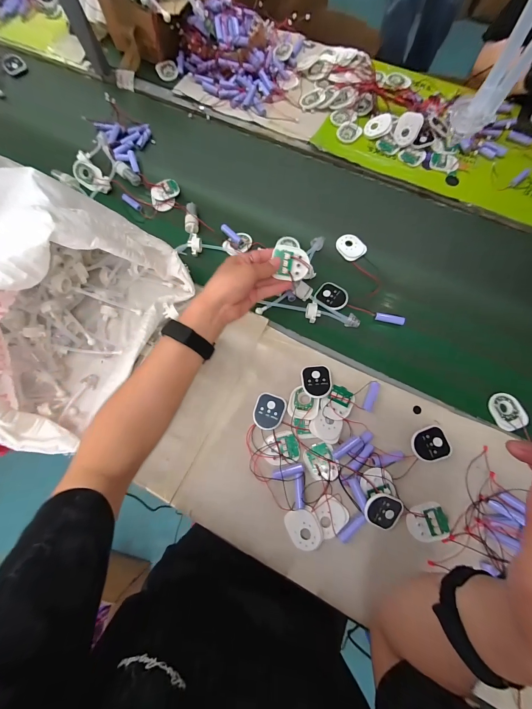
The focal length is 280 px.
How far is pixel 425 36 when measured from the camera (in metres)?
1.46

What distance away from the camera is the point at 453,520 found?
0.42 metres

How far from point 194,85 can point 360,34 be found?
4.963 feet

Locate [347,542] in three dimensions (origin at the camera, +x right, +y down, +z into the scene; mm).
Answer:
(119, 274, 409)

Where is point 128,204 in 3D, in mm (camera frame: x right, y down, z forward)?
(-306, -334, 623)

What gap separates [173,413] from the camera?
14.30 inches

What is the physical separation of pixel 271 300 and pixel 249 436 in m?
0.25

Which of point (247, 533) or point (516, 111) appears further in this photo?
point (516, 111)

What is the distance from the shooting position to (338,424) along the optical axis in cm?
45.0

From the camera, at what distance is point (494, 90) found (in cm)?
12.4

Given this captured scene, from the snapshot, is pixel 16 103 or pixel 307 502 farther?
pixel 16 103

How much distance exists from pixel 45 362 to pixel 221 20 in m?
0.88

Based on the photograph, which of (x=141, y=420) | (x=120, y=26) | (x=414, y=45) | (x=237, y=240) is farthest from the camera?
(x=414, y=45)

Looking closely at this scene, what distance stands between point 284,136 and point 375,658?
0.93 metres

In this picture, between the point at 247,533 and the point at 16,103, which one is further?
the point at 16,103

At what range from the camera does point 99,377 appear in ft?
1.68

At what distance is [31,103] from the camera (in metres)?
0.86

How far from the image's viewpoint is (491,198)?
1.944 feet

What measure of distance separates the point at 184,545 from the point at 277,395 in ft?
1.21

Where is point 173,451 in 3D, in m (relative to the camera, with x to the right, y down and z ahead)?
(-0.153, 0.160, 0.462)

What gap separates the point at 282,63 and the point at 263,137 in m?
0.23

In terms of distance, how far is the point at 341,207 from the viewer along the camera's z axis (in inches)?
26.11

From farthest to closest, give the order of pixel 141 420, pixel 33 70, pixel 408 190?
pixel 33 70, pixel 408 190, pixel 141 420
